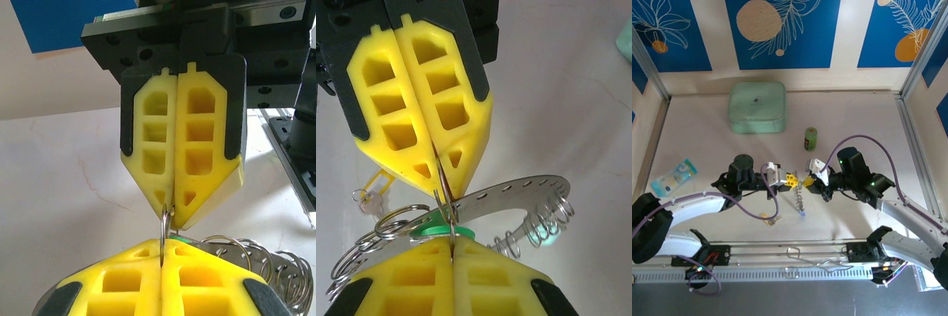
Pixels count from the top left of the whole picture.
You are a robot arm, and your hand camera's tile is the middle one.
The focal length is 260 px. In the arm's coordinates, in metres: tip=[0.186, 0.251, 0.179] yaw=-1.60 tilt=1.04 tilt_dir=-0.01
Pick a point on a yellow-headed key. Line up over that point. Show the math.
Yellow-headed key: at (375, 188)
Where the gripper would land: (456, 295)
Gap right in the picture ≈ -0.092 m
Gap up in the picture ≈ 0.109 m
Picture right, in the arm's axes = (cos(yaw), sin(yaw)) = (cos(-1.60), sin(-1.60)) = (-0.029, -1.000)
Picture up, in the arm's axes = (-sin(yaw), cos(yaw)) = (1.000, -0.029)
Move = gap right × picture right + gap up × picture up = -0.092 × (-0.029, -1.000) + 0.109 × (1.000, -0.029) = (0.112, 0.089) m
Goal = tip + move = (0.186, 0.251) + (0.112, 0.089) = (0.298, 0.340) m
Length of the move = √(0.112² + 0.089²) = 0.143 m
Lined up before the move (within 0.02 m)? 0.143 ≥ 0.02, so no
